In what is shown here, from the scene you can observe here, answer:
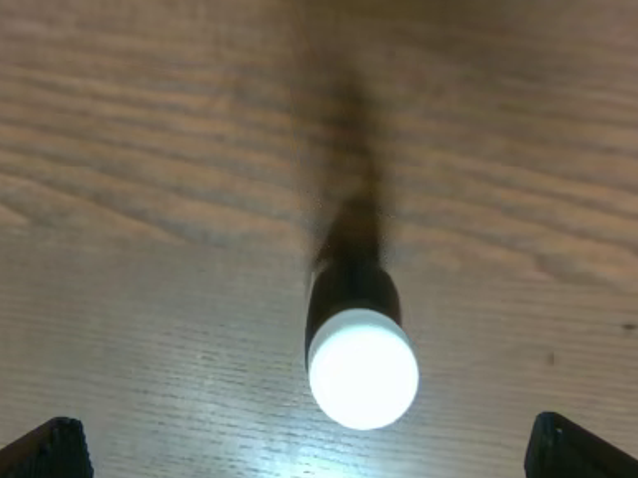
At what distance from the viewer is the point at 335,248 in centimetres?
25.3

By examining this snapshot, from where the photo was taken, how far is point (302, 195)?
0.252m

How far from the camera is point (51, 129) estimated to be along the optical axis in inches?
9.88

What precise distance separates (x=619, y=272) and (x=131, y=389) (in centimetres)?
23.9

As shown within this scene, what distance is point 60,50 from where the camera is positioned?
24.9 centimetres

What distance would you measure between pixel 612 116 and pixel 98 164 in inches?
9.44

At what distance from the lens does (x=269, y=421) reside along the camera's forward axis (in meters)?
0.259

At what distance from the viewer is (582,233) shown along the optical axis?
0.829 ft

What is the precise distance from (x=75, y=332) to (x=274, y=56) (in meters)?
0.164

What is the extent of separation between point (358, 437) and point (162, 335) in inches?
4.24

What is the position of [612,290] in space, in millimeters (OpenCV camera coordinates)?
(137, 24, 254)

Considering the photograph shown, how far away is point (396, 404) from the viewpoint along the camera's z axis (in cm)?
14.3

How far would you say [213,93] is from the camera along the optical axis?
250mm

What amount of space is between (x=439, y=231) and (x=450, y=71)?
0.073 metres

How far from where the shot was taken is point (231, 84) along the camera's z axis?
0.249 m

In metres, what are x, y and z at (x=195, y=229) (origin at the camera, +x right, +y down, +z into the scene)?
(-0.059, -0.004, 0.253)

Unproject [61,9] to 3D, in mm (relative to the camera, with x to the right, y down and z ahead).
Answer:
(-121, -108, 248)

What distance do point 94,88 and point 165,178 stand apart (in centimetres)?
5.4
